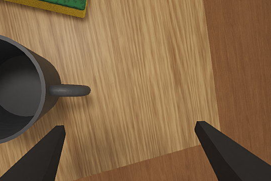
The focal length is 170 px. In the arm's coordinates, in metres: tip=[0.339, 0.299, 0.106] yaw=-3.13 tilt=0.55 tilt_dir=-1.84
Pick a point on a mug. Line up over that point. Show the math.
Mug: at (3, 88)
Spot straight below the gripper: (102, 100)
Offset right in the picture: about -0.125 m
Offset up in the picture: about 0.020 m
Picture right, in the arm's axes = (cos(yaw), sin(yaw)) = (cos(-3.13), sin(-3.13)) = (-1.000, -0.012)
Picture up, in the arm's axes = (-sin(yaw), cos(yaw)) = (0.012, -1.000)
Move = offset right * picture right + offset up * picture up = -0.125 * (-1.000, -0.012) + 0.020 * (0.012, -1.000) = (0.125, -0.018) m
Target = tip + move = (0.339, 0.299) + (0.125, -0.018) = (0.464, 0.281) m
Distance to move = sqrt(0.125^2 + (-0.018)^2) = 0.126 m
Lined up before moving (within 0.02 m)? 0.126 >= 0.02, so no
